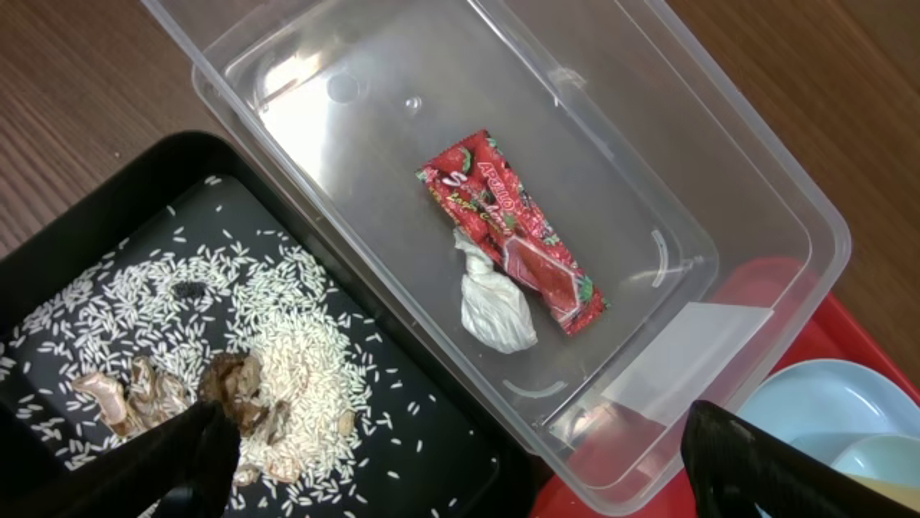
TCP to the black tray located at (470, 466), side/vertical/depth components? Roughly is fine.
6 millimetres to the right, 162 millimetres down, 126 millimetres forward
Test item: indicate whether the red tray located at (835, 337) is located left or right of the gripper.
Right
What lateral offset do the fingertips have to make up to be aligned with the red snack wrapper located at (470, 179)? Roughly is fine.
6 millimetres to the right
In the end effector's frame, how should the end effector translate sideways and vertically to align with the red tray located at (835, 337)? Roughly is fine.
273 millimetres to the right, 127 millimetres down
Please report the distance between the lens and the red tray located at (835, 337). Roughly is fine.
Roughly 336 millimetres
